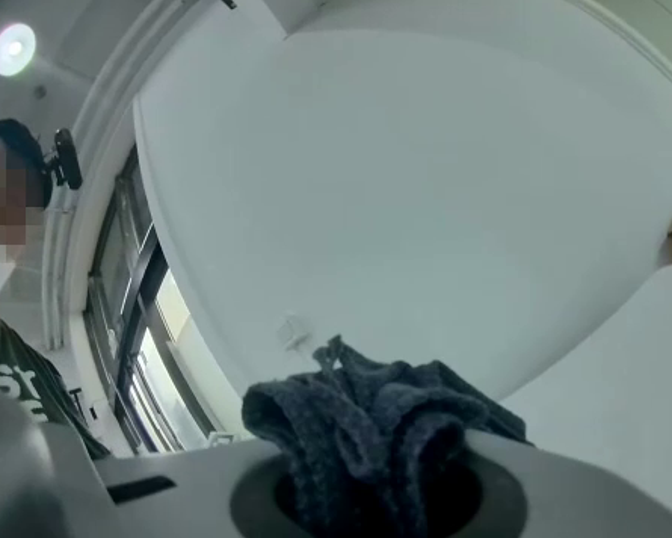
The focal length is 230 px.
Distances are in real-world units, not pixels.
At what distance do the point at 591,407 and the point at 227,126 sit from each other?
1.534 m

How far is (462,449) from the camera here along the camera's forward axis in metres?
0.055

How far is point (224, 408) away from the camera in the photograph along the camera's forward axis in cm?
138.8

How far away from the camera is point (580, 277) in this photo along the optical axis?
0.386 m

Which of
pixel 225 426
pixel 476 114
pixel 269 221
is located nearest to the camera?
pixel 476 114

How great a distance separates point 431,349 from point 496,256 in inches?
12.10

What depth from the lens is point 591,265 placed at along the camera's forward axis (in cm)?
37.3

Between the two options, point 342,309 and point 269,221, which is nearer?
point 342,309

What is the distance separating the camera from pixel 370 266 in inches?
25.23

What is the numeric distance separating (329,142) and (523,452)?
33.58 inches

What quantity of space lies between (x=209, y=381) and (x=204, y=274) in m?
0.973

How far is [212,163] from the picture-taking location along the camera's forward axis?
1.021 m

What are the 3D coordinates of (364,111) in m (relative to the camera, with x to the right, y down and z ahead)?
(0.073, -0.530, 0.700)

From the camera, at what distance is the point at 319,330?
2.290 ft

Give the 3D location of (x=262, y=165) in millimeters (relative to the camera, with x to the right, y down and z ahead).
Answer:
(-290, -395, 865)

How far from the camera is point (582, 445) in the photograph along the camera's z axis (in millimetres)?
151

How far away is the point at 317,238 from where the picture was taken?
72.3 centimetres

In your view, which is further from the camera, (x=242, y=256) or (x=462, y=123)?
(x=242, y=256)

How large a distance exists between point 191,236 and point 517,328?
4.334 feet

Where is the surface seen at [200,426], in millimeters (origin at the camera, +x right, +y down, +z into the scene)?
(-1040, 1071, 1351)

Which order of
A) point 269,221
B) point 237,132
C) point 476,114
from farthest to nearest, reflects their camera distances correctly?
point 237,132
point 269,221
point 476,114

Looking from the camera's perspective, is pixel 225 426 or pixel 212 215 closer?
pixel 212 215

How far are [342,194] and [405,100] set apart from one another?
37.5cm
